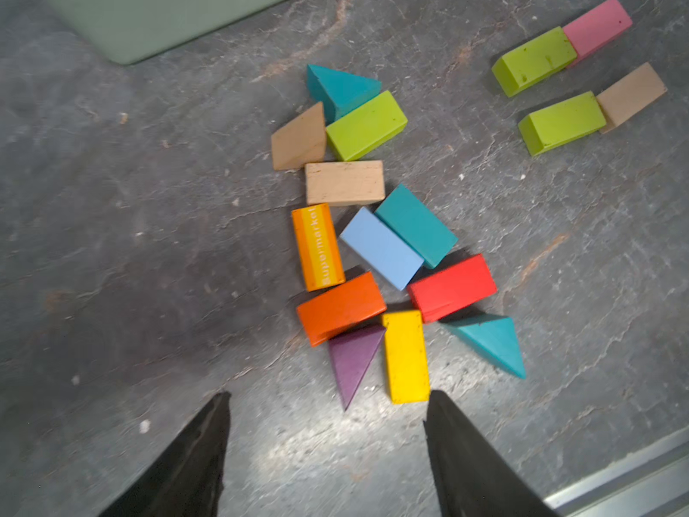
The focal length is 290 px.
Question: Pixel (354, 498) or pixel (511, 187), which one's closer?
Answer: pixel (354, 498)

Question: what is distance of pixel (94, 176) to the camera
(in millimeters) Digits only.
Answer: 212

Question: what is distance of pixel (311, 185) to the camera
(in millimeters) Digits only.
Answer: 216

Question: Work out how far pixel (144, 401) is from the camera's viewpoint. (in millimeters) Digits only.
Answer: 203

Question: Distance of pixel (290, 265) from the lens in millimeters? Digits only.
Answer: 223

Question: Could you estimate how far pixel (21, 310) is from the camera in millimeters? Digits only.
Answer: 198

